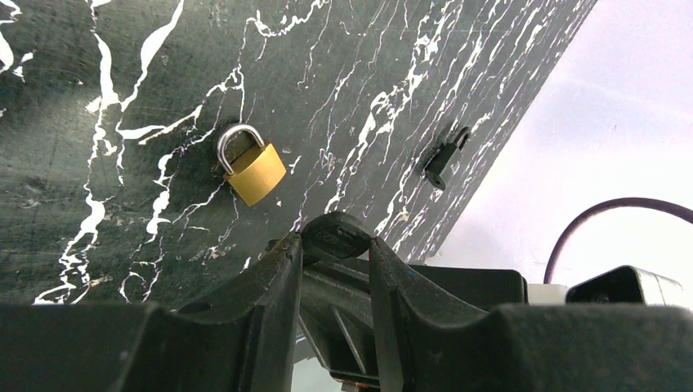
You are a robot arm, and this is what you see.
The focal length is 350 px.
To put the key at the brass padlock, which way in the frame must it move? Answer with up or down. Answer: up
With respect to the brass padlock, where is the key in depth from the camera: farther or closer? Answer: closer
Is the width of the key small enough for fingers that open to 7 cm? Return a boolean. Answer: true
